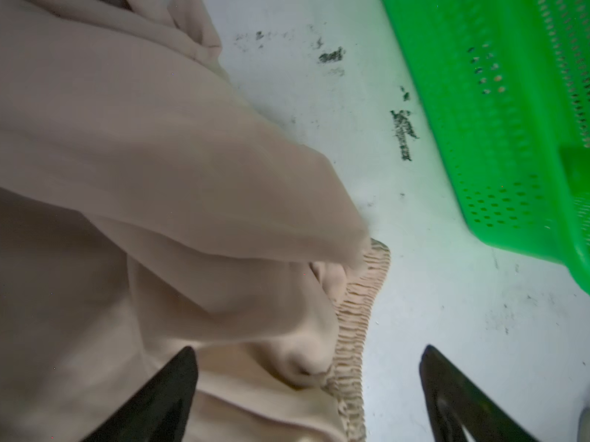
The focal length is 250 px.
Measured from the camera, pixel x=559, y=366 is 267 mm away.
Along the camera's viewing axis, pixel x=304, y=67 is 206 mm out.
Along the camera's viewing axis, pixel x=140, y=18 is 117 mm out.
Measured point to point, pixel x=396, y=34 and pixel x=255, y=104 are 156 mm apart.
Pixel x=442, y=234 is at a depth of 235 mm.
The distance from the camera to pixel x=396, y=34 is 229 mm.
